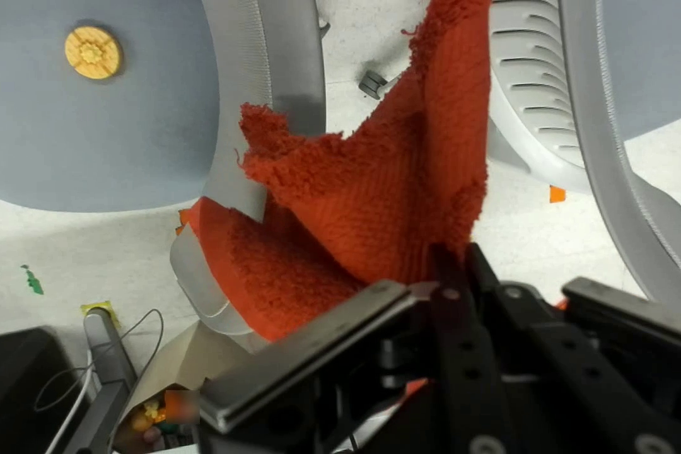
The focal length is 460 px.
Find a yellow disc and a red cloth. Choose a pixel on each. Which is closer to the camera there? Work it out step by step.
Yellow disc: at (92, 46), depth ≈ 67.3 cm
Red cloth: at (378, 193), depth ≈ 17.0 cm
Depths: 17.0 < 67.3
Closer: red cloth
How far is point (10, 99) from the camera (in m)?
0.70
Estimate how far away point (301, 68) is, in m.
0.32
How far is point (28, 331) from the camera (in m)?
1.32
